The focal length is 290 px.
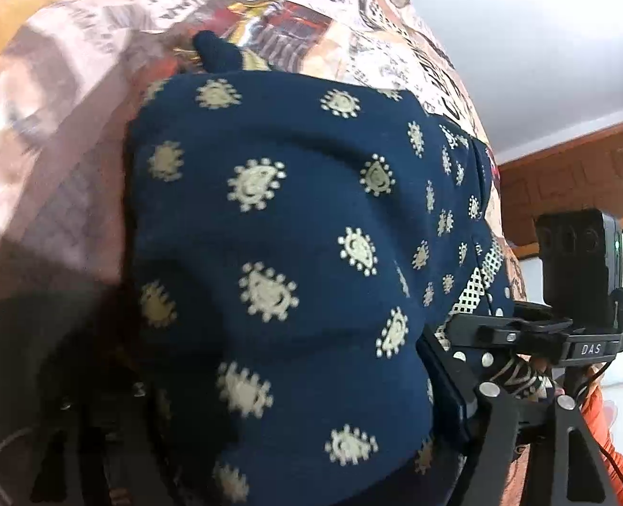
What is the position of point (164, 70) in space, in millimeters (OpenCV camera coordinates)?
(-71, -87, 107)

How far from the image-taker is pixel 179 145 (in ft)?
0.226

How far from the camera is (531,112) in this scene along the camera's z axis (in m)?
1.474

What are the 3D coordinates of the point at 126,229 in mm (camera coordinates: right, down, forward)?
(-65, -8, 88)

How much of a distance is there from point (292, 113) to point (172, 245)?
0.156 ft

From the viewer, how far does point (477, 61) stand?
122.6 centimetres

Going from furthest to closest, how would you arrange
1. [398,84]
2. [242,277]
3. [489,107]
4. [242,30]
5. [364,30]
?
[489,107]
[364,30]
[398,84]
[242,30]
[242,277]

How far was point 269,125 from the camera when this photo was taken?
72 mm

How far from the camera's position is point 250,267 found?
64 mm

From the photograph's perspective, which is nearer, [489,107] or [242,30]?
[242,30]

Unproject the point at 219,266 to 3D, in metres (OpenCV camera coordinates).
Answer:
(-0.021, 0.003, 0.063)

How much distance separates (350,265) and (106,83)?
101mm

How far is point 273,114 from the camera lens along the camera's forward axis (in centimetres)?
7.3

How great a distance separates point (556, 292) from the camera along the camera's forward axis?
0.478 ft

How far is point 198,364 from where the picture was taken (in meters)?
0.063

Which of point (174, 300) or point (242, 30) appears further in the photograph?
point (242, 30)

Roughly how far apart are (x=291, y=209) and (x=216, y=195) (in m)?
0.018

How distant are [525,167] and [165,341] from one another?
2559 mm

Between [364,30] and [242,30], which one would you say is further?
[364,30]

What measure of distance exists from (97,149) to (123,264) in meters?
0.041

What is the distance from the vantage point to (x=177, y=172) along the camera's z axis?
6.8 centimetres

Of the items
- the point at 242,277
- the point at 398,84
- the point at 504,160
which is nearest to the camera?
the point at 242,277
